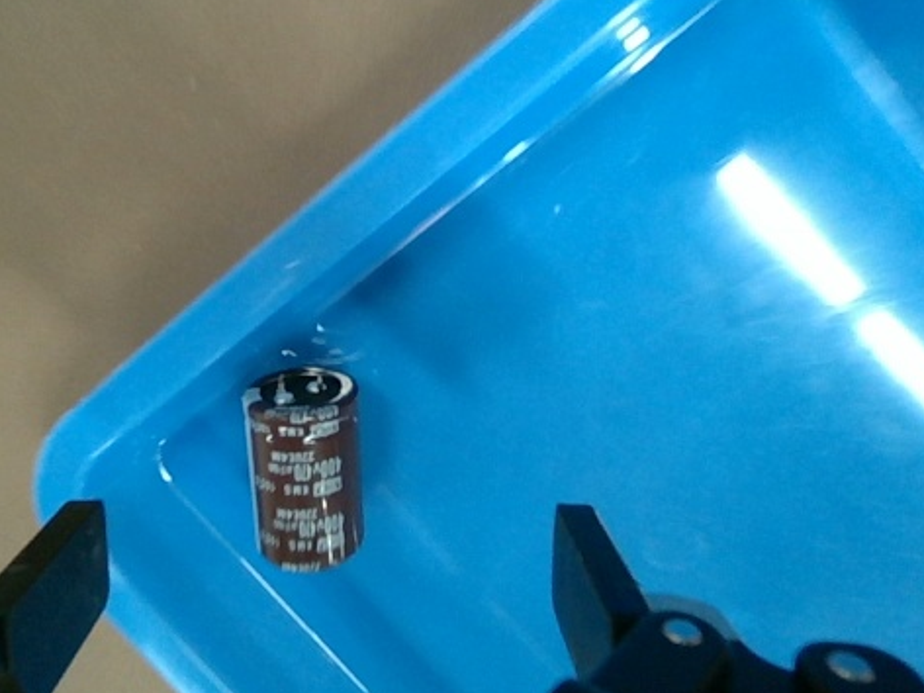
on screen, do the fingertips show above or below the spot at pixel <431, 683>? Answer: Above.
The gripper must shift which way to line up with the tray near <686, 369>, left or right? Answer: Right.
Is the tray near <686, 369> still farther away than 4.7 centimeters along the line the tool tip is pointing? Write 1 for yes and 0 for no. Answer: 0
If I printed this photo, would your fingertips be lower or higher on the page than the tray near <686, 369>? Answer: Lower.
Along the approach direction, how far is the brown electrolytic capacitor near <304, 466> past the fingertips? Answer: 1.5 centimeters.
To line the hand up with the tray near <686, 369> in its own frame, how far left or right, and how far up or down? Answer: Right by 8.7 centimeters, then up by 3.2 centimeters.
